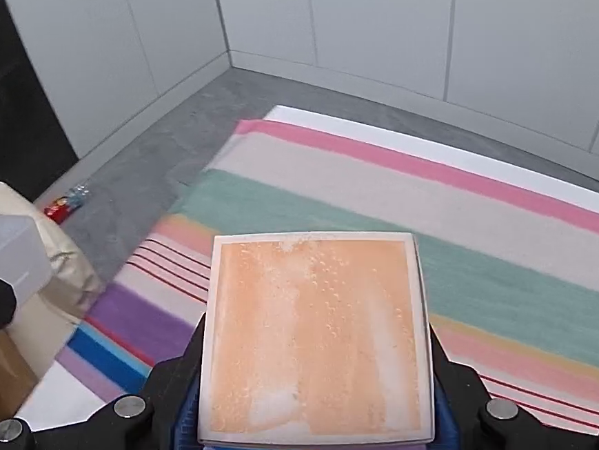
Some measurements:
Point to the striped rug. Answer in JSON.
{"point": [515, 278]}
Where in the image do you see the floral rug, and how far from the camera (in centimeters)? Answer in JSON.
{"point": null, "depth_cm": null}
